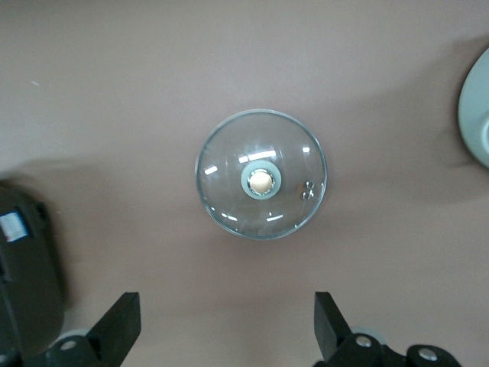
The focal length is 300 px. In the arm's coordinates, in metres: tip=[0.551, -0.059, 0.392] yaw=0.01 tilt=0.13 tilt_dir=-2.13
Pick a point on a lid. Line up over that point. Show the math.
Lid: at (260, 167)
Going straight down, the gripper lands at: (254, 184)
Offset right in the picture ≈ 0.009 m
Offset up in the picture ≈ 0.024 m
Picture right, in the arm's axes = (cos(yaw), sin(yaw)) = (cos(0.01), sin(0.01)) = (1.000, 0.010)
Picture up, in the arm's axes = (-sin(yaw), cos(yaw)) = (-0.010, 1.000)
Move = offset right * picture right + offset up * picture up = 0.009 * (1.000, 0.010) + 0.024 * (-0.010, 1.000) = (0.009, 0.024) m
New position = tip + move = (0.551, -0.059) + (0.009, 0.024) = (0.560, -0.035) m
Distance to move = sqrt(0.009^2 + 0.024^2) = 0.026 m
Already lined up (within 0.02 m)? 0.026 >= 0.02, so no
